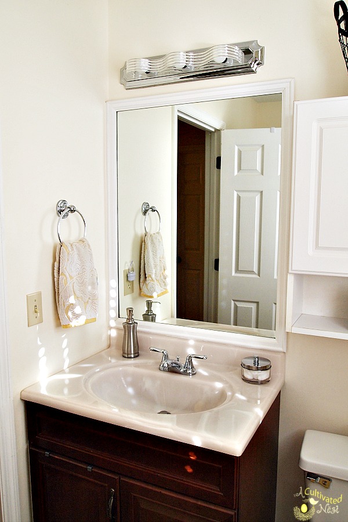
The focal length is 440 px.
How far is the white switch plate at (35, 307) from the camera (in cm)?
150.3
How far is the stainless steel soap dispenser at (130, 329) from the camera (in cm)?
178.0
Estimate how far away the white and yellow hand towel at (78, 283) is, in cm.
160.8
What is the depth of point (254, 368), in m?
1.508
